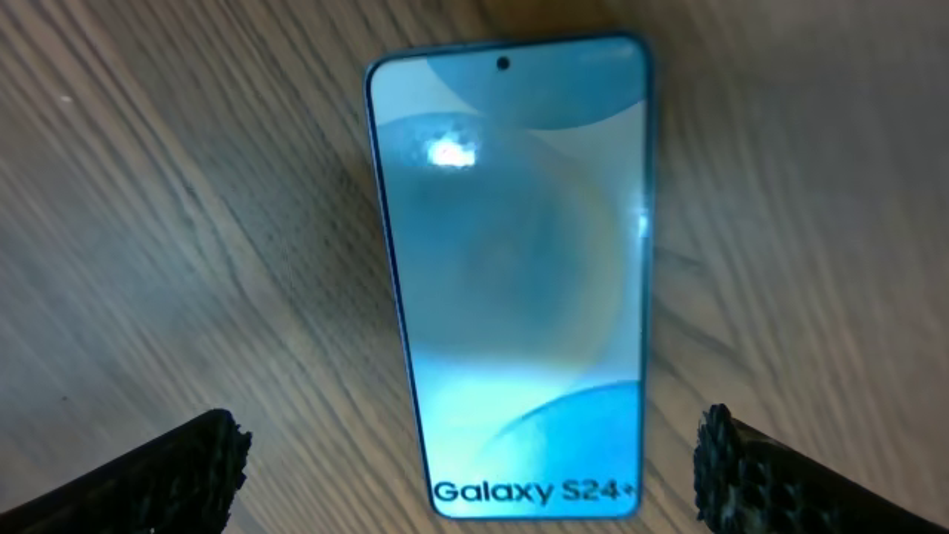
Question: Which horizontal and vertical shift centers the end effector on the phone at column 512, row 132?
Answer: 1.0 centimeters right; 4.8 centimeters up

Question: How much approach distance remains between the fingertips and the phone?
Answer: 6.2 centimeters

